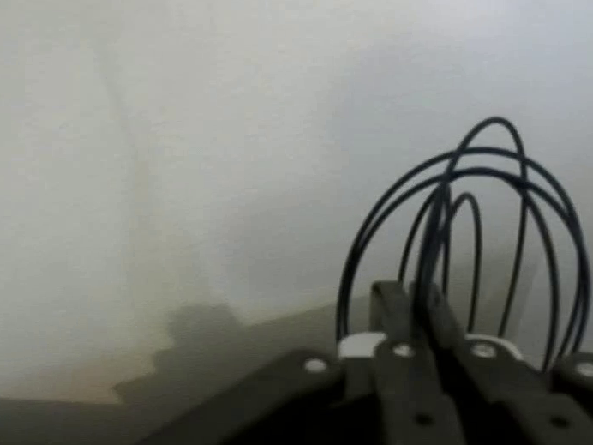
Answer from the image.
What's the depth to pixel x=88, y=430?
roughly 0.771 m
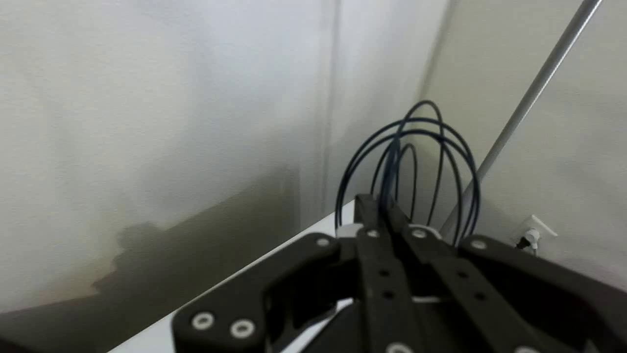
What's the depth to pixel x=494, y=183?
roughly 0.931 m
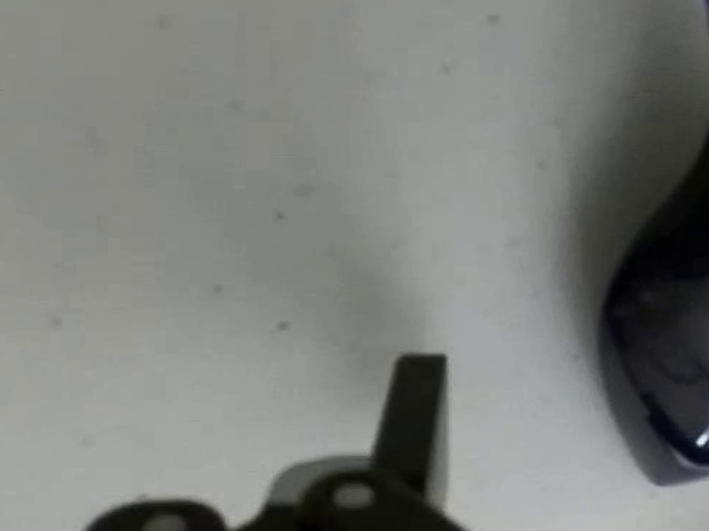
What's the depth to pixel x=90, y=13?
roughly 0.124 m
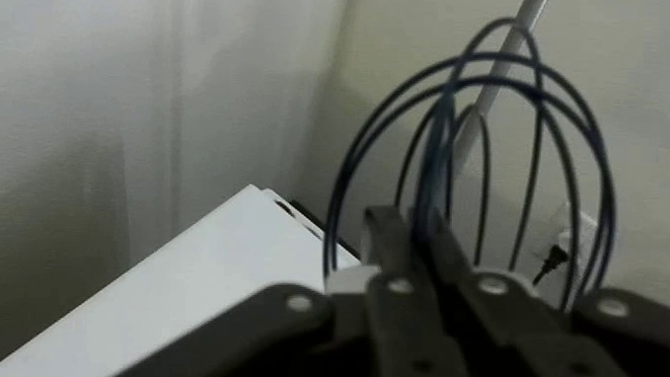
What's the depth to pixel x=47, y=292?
roughly 0.924 m
